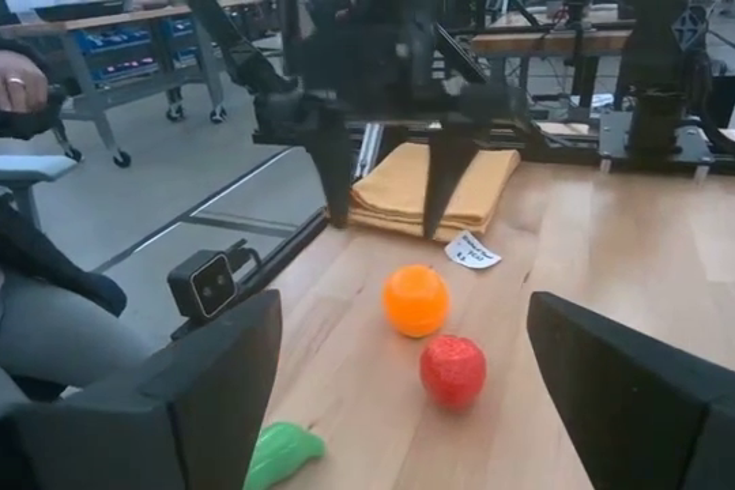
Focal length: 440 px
Prompt: Relative to where the hand is now, is the small white tag at pixel (475, 251) left or right?
Response: right

Prompt: How far does the arm still need to advance before the fingertips are even with the small white tag at pixel (475, 251) (centimeters)?
Response: 31 cm

